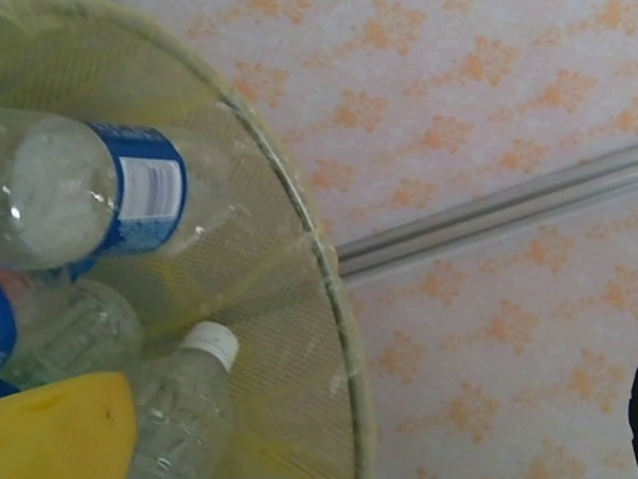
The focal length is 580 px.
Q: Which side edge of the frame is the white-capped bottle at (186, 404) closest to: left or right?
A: Left.
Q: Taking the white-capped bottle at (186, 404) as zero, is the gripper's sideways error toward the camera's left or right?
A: Right.
